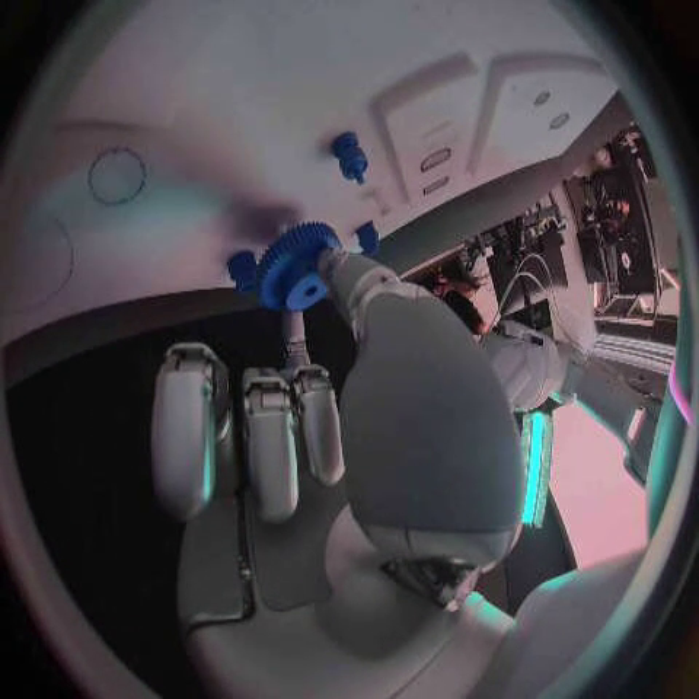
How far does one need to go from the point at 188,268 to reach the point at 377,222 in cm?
17.3

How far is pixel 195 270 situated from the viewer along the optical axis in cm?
11.2

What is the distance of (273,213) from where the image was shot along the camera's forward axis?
0.107 meters

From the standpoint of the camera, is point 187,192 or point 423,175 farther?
point 423,175

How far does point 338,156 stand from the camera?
0.080 m

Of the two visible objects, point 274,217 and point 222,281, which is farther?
point 222,281

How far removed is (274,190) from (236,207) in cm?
2.2

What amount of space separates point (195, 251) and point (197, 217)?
0.027 metres

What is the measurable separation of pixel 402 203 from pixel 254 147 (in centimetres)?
14.5

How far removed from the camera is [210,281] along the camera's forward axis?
0.448 feet

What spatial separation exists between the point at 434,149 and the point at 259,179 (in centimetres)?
10.4

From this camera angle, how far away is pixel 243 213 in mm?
93

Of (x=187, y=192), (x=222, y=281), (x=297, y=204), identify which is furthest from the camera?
(x=222, y=281)

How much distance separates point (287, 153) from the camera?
0.072 metres

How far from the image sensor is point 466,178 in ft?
0.454

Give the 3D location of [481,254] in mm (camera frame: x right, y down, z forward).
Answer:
(888, -493, 1032)

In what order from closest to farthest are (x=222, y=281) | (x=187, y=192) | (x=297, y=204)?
(x=187, y=192) → (x=297, y=204) → (x=222, y=281)

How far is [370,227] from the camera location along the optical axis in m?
0.176

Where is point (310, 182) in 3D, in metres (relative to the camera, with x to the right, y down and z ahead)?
(-0.019, -0.078, 0.098)

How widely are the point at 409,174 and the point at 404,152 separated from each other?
2.5 centimetres

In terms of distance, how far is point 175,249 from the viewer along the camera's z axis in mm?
82

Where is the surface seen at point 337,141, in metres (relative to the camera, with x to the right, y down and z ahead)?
(-0.003, -0.082, 0.077)
